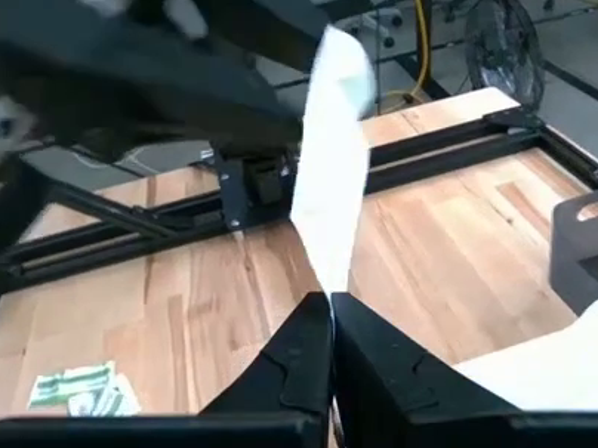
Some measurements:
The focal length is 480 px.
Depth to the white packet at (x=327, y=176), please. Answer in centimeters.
Relative to the camera, the white packet at (x=327, y=176) sits at a depth of 12.7 cm.
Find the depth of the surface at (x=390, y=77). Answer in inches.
The camera is separated from the surface at (x=390, y=77) by 108.2 in.
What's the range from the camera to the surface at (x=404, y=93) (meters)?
In camera coordinates, the surface at (x=404, y=93) has a depth of 2.575 m.
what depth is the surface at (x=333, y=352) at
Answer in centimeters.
The distance between the lens and the surface at (x=333, y=352) is 8.6 cm.
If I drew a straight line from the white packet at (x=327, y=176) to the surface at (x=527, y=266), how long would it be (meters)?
The surface at (x=527, y=266) lies at a distance from the white packet at (x=327, y=176) of about 0.436 m.
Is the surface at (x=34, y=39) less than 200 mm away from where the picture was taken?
Yes
